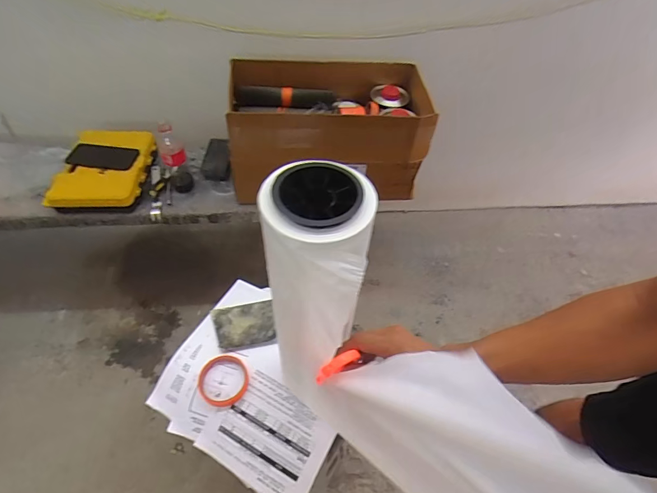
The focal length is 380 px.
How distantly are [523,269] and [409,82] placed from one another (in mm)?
884

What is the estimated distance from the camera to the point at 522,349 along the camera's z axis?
1.393 ft

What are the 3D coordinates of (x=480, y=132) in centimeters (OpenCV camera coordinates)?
(52.5, -39.3, 129.4)

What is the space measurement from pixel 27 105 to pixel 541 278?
6.256ft

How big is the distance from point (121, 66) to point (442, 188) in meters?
1.155

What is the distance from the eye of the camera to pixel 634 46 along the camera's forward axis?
1.264 metres

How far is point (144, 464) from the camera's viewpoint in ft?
3.146

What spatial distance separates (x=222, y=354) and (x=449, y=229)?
44.12 inches

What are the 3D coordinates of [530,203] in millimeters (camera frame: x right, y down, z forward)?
(876, -188, 1626)

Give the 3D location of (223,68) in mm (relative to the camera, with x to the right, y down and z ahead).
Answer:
(-317, -536, 1127)

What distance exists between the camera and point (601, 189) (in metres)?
1.643

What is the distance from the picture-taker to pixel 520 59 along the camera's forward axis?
115.7 cm

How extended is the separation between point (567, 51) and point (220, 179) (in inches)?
45.79

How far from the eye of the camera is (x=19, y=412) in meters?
1.021

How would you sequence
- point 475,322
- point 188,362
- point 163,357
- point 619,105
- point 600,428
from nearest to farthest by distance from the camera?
point 600,428, point 188,362, point 163,357, point 475,322, point 619,105

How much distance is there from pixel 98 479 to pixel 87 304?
0.538 meters

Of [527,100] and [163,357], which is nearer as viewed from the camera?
[163,357]

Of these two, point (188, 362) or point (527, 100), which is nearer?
point (188, 362)

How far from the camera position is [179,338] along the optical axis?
1196mm

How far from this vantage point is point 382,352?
450 millimetres

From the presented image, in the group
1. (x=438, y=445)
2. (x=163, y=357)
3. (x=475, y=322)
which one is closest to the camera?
(x=438, y=445)

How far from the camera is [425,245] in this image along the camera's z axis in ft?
4.835

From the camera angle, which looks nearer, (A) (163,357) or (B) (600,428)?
(B) (600,428)
